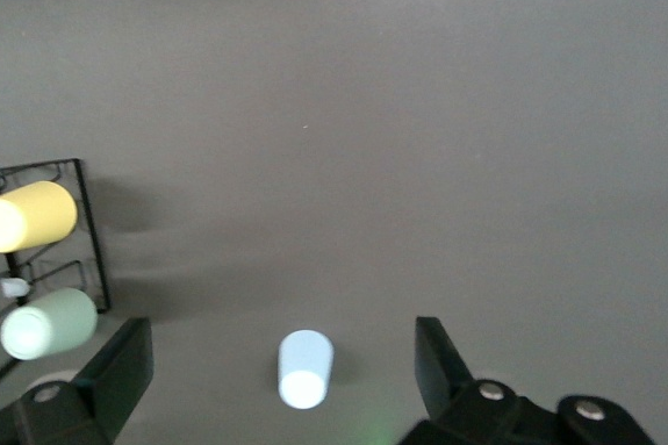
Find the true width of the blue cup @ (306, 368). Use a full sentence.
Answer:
Width-wise, the blue cup @ (306, 368) comes in at 0.073 m.
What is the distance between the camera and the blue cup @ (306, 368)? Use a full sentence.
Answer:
In this image, the depth of the blue cup @ (306, 368) is roughly 0.568 m.
